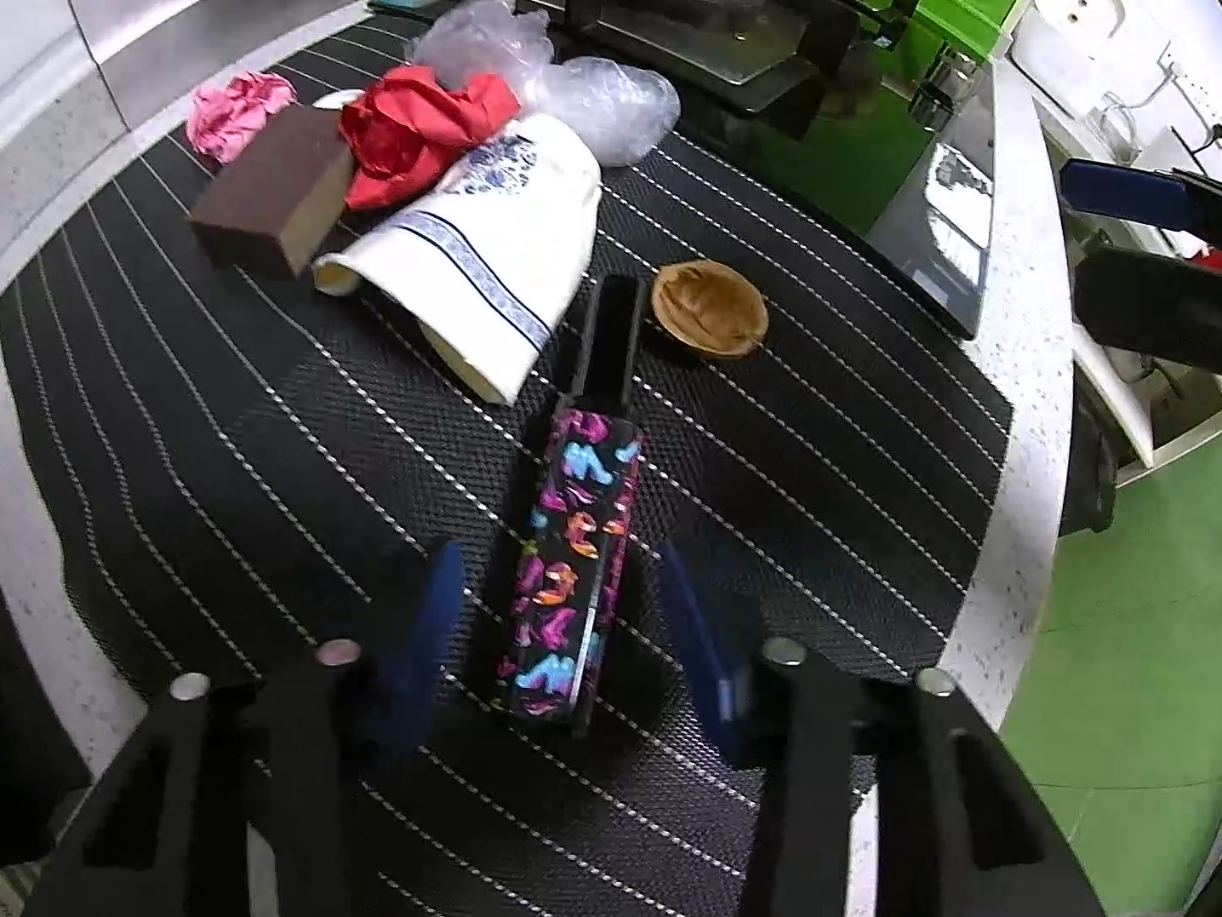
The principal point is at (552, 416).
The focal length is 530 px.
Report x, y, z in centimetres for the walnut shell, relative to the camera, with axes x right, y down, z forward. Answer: 4.8, -3.5, 15.7
